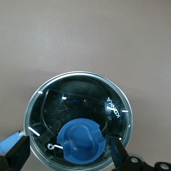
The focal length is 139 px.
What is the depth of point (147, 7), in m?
0.29
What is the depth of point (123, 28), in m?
0.29
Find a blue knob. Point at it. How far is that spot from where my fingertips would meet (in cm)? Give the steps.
Where the fingertips would meet: pixel (71, 139), depth ≈ 16.4 cm
Blue knob: pixel (80, 140), depth ≈ 17.4 cm
Forward = object depth − fingertip depth = 17.4 − 16.4 = 1.0 cm
Right of the fingertips ≈ 1.1 cm
Down from the fingertips ≈ 0.6 cm
Distance = √(forward² + right² + down²) = √(1.0² + 1.1² + 0.6²) = 1.6 cm
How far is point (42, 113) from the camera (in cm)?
22.1
